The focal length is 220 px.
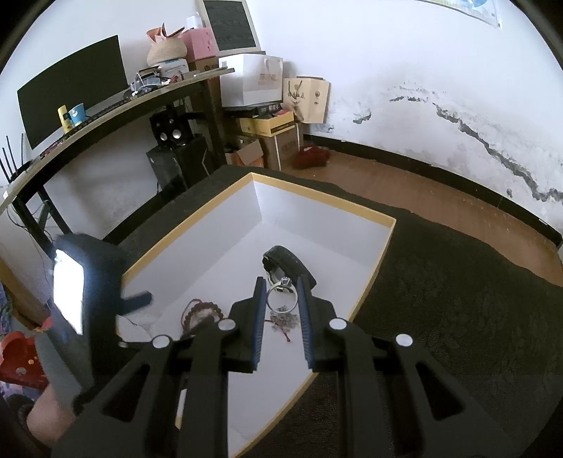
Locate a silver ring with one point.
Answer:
(278, 310)

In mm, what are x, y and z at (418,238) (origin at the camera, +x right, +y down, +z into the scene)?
(254, 13, 346)

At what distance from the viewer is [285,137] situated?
1.329 meters

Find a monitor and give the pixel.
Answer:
(70,88)

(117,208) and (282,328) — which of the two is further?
(117,208)

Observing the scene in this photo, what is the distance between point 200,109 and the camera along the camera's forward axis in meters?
1.160

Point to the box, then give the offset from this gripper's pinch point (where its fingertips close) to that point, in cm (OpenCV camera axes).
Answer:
(317,196), offset (4.6, -8.5, 16.2)

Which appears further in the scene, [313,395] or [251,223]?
[251,223]

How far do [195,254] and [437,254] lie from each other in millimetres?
413

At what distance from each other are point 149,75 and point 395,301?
4.072ft

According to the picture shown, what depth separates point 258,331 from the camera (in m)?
0.081

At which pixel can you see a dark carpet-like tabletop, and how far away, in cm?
(440, 299), 25.4 cm

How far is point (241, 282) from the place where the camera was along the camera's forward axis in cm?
32.3

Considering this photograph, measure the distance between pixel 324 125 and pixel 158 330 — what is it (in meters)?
1.665

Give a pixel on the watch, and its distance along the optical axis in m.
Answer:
(285,259), 0.268 m

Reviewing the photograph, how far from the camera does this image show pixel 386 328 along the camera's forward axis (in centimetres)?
24.4

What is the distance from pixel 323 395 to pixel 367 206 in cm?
36.5

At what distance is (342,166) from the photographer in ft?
4.683

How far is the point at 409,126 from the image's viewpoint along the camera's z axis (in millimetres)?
1125

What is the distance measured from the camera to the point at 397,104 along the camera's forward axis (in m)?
1.076

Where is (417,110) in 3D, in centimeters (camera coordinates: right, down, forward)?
(86.0, -76.7, 101.6)

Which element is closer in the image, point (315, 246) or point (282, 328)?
point (282, 328)
